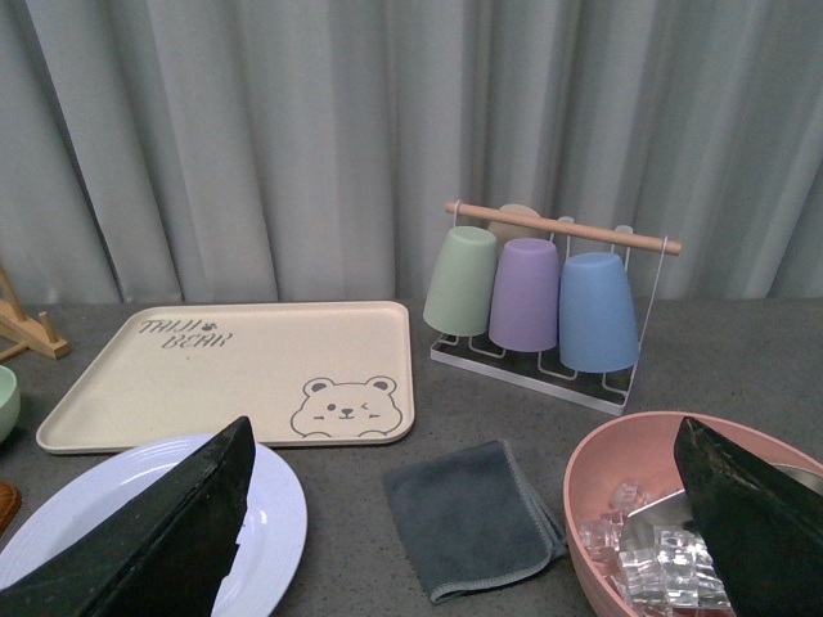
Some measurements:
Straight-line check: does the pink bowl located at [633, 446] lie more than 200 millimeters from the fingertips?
yes
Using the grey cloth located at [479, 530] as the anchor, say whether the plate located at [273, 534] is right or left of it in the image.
left
